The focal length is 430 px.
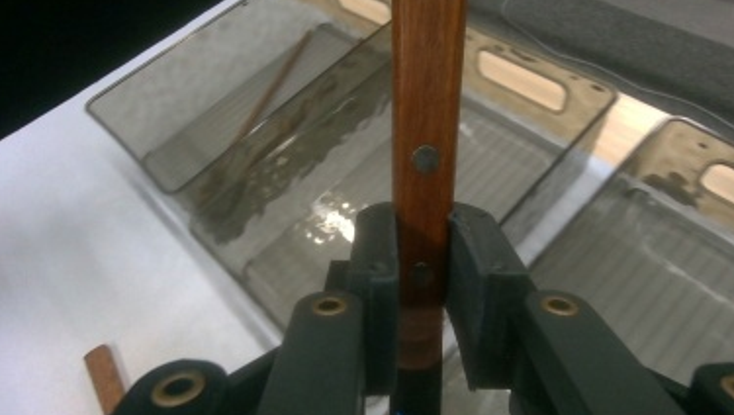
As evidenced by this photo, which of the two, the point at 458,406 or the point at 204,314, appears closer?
the point at 458,406

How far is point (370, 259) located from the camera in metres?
0.074

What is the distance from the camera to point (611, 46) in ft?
4.119

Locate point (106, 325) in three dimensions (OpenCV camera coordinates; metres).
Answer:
(-0.203, 0.093, 0.336)

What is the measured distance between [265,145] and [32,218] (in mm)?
261

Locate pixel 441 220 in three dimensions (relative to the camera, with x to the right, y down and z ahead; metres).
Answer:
(0.015, 0.003, 0.084)

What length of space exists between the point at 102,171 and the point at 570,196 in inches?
17.02

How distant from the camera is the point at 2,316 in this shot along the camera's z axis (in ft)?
1.173

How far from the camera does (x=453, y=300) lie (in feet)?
0.284

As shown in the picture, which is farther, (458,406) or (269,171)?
(269,171)

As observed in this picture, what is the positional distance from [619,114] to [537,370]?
13.92 inches

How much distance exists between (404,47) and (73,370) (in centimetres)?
36.5

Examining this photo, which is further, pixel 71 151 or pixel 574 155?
pixel 71 151

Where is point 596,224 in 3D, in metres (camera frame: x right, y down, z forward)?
(0.168, 0.012, 0.305)

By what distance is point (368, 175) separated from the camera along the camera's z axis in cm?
36.7

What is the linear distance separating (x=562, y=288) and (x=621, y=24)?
127.8 centimetres

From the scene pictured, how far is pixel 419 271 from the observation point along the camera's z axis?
0.088 meters

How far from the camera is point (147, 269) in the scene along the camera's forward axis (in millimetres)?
358

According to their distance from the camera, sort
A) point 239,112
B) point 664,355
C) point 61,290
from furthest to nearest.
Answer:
1. point 239,112
2. point 61,290
3. point 664,355

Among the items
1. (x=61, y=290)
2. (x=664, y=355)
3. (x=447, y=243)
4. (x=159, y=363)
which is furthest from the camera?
(x=61, y=290)

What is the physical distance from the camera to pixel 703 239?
0.943ft

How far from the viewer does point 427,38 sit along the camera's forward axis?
0.243ft

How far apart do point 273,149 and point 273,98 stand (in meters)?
0.130
